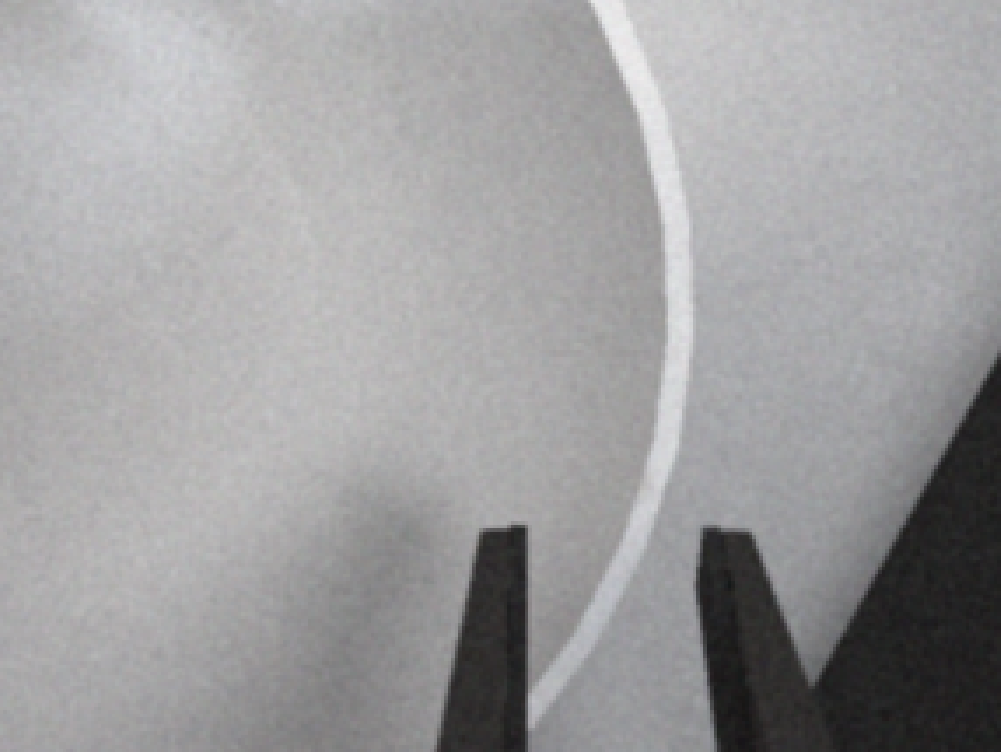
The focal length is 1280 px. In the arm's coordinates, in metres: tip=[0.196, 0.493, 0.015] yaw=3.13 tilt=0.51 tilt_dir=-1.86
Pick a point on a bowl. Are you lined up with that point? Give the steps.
Bowl: at (43, 274)
Going straight down, the gripper lands at: (590, 514)
Gap right in the image ≈ -0.074 m
Gap up in the image ≈ 0.028 m
Image right, in the arm's axes = (cos(yaw), sin(yaw)) = (cos(3.13), sin(3.13)) = (-1.000, 0.012)
Image up, in the arm's axes = (-sin(yaw), cos(yaw)) = (-0.012, -1.000)
Move = gap right × image right + gap up × image up = -0.074 × (-1.000, 0.012) + 0.028 × (-0.012, -1.000) = (0.074, -0.029) m
Target = tip + move = (0.196, 0.493) + (0.074, -0.029) = (0.270, 0.464) m
Distance to move = √(0.074² + (-0.029)²) = 0.079 m
Lined up (within 0.02 m)? 0.079 ≥ 0.02, so no
